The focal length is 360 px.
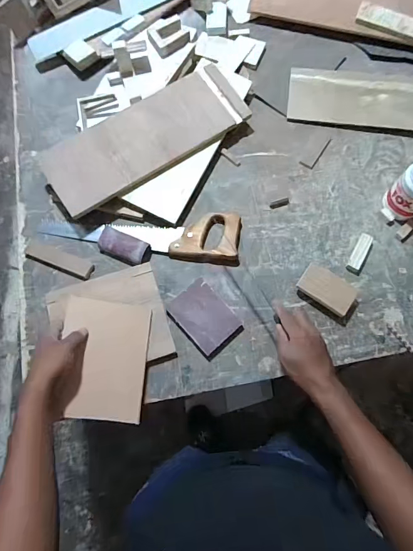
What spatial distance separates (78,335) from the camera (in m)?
0.606

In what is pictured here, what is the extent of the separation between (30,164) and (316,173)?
0.642 meters

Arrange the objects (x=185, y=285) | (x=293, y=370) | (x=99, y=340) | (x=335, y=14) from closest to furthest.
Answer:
(x=293, y=370)
(x=99, y=340)
(x=185, y=285)
(x=335, y=14)

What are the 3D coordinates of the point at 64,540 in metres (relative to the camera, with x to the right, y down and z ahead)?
(-0.511, 0.952, 1.281)

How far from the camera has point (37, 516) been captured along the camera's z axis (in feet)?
1.442

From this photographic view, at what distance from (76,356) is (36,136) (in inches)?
21.26

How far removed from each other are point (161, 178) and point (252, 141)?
243 millimetres

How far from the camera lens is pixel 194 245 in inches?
28.48

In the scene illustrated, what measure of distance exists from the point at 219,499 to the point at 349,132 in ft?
2.616

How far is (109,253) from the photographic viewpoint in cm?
71.7

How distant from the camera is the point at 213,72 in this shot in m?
0.815

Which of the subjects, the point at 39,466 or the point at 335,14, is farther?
the point at 335,14

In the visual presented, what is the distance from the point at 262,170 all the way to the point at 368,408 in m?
1.127

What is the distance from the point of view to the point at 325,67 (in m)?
0.890

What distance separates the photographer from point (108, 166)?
0.739m

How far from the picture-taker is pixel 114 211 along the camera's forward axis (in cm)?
74.0

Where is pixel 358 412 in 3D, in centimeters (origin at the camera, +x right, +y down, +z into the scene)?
(21.0, 19.0, 49.3)

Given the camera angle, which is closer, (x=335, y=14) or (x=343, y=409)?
(x=343, y=409)

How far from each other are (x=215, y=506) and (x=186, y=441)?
0.875 meters

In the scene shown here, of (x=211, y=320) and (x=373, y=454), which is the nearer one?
(x=373, y=454)

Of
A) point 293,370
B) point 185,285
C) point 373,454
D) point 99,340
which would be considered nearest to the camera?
point 373,454

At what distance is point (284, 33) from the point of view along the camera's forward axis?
3.005 feet

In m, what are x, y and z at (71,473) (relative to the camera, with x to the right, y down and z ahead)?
(-0.511, 0.747, 1.345)
